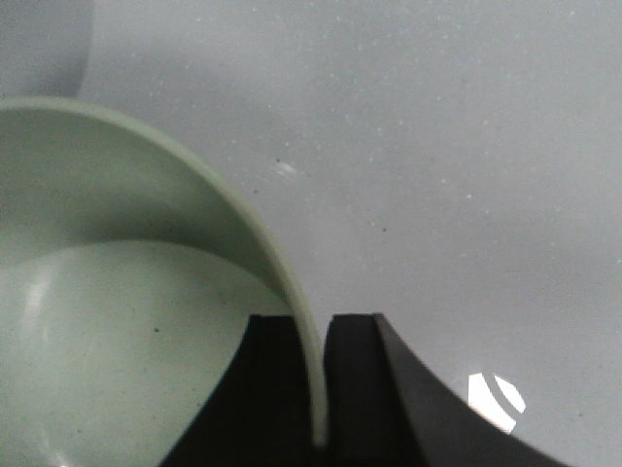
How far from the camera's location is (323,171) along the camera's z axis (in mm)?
154

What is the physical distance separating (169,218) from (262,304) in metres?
0.041

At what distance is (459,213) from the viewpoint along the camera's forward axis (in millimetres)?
147

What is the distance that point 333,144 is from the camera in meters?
0.153

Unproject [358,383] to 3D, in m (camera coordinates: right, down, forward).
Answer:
(0.009, 0.030, 0.088)

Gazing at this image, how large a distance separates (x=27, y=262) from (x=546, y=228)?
162 mm

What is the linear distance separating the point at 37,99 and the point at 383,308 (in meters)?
0.138

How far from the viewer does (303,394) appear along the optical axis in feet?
0.276

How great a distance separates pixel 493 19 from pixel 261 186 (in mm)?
86

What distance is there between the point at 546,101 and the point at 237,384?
11.8cm

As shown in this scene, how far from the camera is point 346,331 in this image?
0.340 feet

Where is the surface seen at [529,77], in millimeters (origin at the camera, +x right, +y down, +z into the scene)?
(65, -43, 142)

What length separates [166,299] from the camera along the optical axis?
15.8 centimetres

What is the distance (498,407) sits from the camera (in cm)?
14.8

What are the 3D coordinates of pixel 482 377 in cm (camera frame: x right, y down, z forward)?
(5.4, 4.8, 14.8)

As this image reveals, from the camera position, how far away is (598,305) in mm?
141

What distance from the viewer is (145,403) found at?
15.7cm

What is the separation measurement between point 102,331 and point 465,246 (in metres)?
0.120
